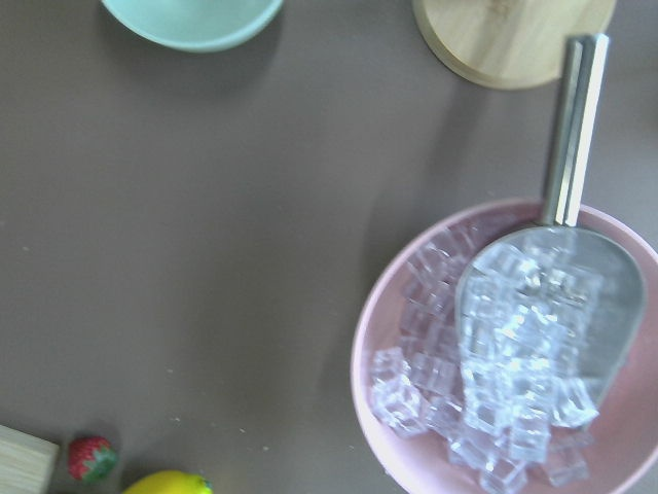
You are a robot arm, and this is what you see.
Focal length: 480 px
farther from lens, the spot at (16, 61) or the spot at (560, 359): spot at (16, 61)
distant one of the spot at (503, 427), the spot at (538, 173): spot at (538, 173)
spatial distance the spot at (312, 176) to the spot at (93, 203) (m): 0.168
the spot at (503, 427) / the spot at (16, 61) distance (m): 0.425
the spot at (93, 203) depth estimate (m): 0.361
